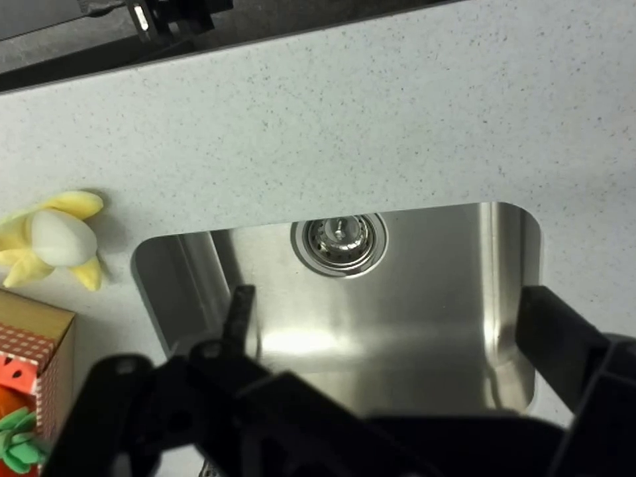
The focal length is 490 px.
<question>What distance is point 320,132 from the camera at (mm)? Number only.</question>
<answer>391</answer>
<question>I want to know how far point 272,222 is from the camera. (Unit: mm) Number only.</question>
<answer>435</answer>
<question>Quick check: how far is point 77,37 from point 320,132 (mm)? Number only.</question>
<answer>1141</answer>
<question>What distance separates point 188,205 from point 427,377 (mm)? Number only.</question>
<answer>392</answer>
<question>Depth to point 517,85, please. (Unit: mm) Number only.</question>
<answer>359</answer>
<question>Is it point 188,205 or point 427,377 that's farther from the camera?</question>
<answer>point 427,377</answer>
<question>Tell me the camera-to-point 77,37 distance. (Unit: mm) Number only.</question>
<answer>1235</answer>
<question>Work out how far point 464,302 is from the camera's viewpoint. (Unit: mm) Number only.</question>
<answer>620</answer>
